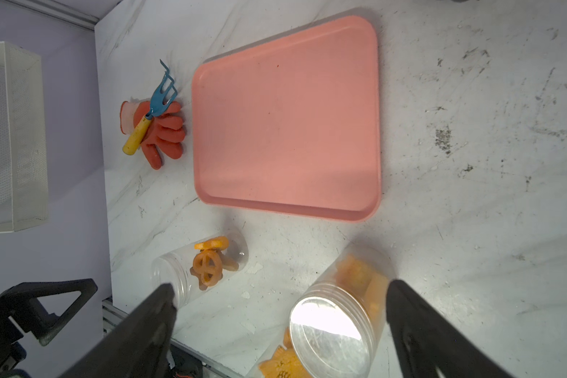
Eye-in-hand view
Q1. With pixel columns counted from the left edge, is the orange glove's column minus the centre column negative or positive?
A1. Negative

Q2. Is the orange glove inside a full-height crop that spans from the image's right edge to the gripper?
A2. No

